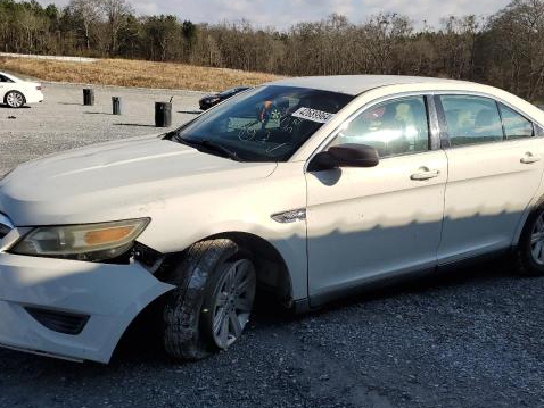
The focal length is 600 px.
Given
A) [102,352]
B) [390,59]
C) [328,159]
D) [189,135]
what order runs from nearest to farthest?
1. [102,352]
2. [328,159]
3. [189,135]
4. [390,59]

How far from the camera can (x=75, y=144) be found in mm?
13020

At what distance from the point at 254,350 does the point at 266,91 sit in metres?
2.06

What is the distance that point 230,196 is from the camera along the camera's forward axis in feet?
11.1

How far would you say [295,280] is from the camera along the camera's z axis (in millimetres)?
3681

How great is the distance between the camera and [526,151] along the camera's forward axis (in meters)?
4.81

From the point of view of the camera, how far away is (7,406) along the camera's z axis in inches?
117

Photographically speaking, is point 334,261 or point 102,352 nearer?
point 102,352

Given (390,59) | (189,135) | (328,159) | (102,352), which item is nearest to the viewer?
(102,352)

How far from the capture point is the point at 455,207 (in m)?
4.39

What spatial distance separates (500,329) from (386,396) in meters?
1.37

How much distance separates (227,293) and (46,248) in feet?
3.44

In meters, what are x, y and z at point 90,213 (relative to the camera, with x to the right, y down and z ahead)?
(-0.91, 0.05, 3.04)

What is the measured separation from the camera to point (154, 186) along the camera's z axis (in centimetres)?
328

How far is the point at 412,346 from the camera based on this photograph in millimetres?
3811

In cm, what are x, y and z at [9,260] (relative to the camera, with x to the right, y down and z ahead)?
(-129, 28, 298)

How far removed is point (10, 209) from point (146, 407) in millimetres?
1249

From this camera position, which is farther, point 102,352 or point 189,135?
point 189,135

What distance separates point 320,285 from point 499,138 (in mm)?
2067

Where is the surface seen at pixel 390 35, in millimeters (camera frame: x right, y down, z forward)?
(14920, -21090, 74921)

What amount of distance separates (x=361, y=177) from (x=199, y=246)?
3.86 ft

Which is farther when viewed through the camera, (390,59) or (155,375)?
(390,59)

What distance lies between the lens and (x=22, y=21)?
79908mm
